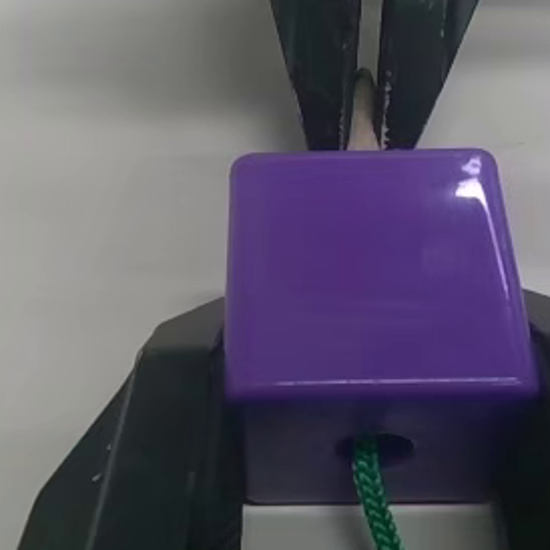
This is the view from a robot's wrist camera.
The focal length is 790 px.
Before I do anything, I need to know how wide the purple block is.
~2.9 centimetres
